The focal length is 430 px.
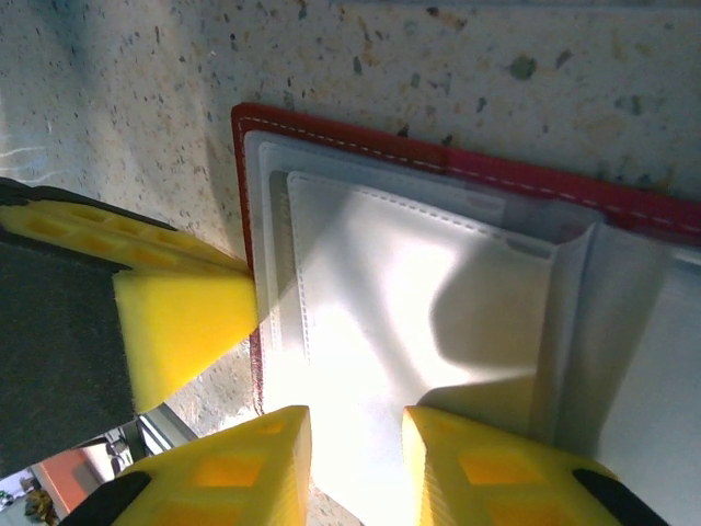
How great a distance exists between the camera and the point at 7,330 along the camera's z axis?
8.6 cm

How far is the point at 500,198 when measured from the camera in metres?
0.067

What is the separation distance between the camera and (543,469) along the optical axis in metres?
0.063

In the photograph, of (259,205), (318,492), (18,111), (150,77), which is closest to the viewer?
(259,205)

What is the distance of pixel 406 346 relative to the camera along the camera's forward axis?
9.1 cm

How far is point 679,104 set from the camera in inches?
2.01

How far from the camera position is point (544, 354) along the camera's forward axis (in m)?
0.071

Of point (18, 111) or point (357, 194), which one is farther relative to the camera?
point (18, 111)

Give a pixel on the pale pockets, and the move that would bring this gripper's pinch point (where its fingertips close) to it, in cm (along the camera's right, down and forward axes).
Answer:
(416, 285), offset (1.1, -3.1, -1.0)

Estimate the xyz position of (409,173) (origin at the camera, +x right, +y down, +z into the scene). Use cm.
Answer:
(1.0, -1.7, 7.6)

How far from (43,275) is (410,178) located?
2.94 inches

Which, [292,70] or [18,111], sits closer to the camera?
[292,70]

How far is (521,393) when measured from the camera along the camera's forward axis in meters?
0.077

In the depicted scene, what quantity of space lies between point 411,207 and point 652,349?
0.043 m

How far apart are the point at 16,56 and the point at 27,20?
0.036 metres

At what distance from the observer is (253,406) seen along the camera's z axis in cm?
16.1

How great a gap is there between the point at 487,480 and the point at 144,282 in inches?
3.01

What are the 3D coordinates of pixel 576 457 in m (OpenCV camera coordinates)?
(0.035, 0.030, 0.066)
